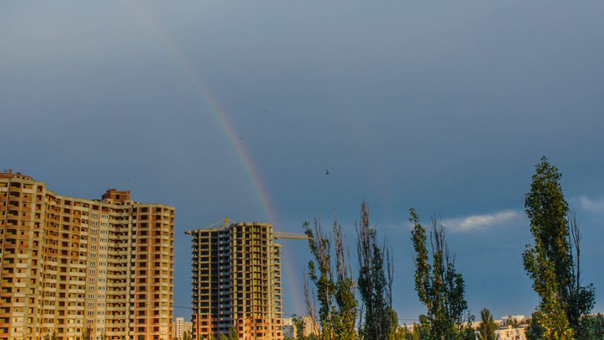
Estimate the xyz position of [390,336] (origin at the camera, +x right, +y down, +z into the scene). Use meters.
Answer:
(6.13, 11.42, 40.38)

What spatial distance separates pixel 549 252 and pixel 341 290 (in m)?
12.5

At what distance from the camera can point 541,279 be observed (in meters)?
27.3

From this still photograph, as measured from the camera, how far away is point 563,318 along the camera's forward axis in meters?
26.4

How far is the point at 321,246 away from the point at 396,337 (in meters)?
38.7

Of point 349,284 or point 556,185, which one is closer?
point 556,185

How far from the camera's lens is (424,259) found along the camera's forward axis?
3335cm

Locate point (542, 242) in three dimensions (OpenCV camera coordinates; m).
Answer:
(12.11, 3.64, 29.18)

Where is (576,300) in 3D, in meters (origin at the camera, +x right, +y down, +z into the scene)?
(13.17, 6.24, 27.93)

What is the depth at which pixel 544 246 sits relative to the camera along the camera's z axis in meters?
29.2

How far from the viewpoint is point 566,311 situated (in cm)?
2785

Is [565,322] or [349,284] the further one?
[349,284]

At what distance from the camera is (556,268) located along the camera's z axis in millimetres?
28680

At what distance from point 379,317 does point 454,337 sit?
6.26m

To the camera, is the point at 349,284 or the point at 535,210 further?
the point at 349,284

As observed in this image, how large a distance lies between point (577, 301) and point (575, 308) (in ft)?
1.12

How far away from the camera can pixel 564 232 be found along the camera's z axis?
95.6ft

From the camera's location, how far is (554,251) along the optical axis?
95.2ft

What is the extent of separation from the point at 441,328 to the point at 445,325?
11.5 inches

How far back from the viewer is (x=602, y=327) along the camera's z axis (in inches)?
1143

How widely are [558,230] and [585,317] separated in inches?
167
